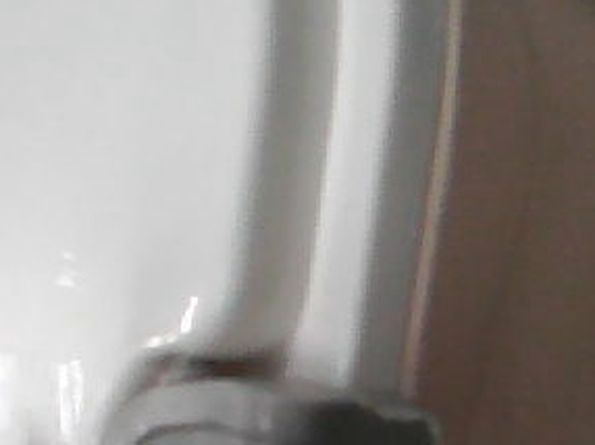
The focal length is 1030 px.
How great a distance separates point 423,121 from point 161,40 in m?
0.030

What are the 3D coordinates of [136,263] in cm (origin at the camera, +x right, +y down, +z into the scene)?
(-1.7, 0.4, 10.8)

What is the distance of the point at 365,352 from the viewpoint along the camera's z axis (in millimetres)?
98

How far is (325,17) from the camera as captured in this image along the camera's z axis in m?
0.101

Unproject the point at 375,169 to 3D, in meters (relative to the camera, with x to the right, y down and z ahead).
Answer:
(0.007, -0.005, 0.098)

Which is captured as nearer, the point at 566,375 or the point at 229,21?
the point at 229,21

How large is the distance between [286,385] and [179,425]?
1.0 centimetres

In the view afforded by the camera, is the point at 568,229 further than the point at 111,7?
Yes

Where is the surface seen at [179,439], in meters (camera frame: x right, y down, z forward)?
(-0.011, 0.020, 0.093)

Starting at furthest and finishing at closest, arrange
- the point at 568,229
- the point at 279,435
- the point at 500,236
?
the point at 568,229 → the point at 500,236 → the point at 279,435

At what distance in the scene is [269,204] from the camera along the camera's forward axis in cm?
10.0

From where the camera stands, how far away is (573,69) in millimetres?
131

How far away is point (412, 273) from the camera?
99 millimetres

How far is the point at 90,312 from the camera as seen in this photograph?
0.369 ft

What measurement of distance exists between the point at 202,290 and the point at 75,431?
24 millimetres

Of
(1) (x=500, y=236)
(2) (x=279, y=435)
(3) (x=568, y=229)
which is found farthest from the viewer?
(3) (x=568, y=229)

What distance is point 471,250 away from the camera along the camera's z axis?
0.349 ft

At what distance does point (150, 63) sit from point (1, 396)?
50 millimetres

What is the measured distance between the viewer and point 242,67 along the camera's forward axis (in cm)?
10.1

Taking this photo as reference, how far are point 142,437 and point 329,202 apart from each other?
0.029m

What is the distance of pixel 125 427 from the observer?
9.6cm

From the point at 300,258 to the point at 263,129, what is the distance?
0.013m

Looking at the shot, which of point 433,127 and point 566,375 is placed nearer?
point 433,127
